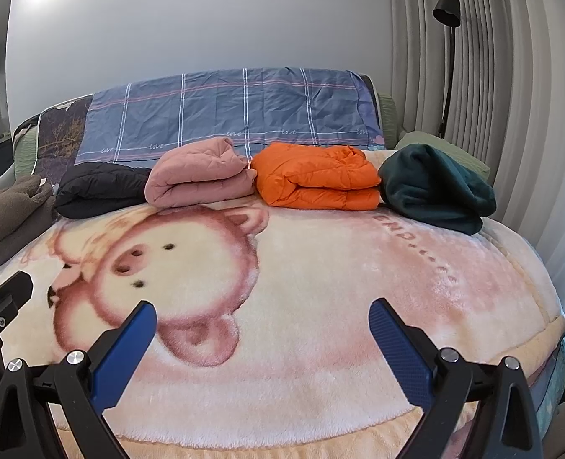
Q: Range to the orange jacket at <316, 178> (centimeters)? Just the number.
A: 45.9
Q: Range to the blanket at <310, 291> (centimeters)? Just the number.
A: 31.4
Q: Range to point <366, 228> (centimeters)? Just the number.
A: 42.4
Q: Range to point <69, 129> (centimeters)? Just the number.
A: 95.8
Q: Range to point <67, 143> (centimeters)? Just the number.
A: 96.0
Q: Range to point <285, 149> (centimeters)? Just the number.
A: 60.5
